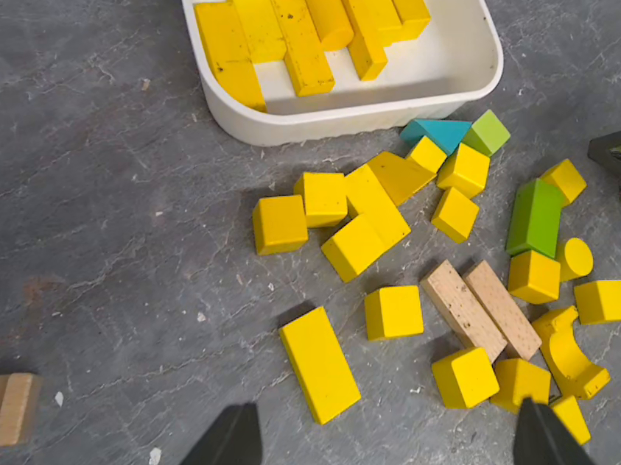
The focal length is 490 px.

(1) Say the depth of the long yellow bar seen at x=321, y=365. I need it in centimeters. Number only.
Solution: 32.9
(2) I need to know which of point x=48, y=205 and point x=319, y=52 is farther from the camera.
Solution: point x=319, y=52
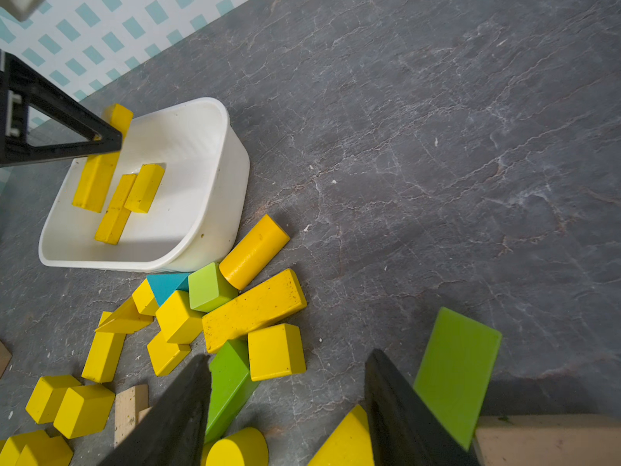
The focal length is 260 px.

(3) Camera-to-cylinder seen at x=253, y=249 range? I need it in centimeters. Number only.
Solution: 21.6
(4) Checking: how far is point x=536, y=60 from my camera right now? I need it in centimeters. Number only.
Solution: 21.9
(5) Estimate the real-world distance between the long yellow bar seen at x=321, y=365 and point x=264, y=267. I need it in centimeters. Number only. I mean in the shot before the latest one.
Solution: 7.1
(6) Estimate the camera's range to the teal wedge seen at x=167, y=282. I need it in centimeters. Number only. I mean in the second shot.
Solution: 23.1
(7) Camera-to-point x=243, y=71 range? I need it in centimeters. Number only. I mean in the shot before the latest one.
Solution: 36.2
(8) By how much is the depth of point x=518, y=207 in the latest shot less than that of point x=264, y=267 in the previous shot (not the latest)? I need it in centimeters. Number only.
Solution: 16.1
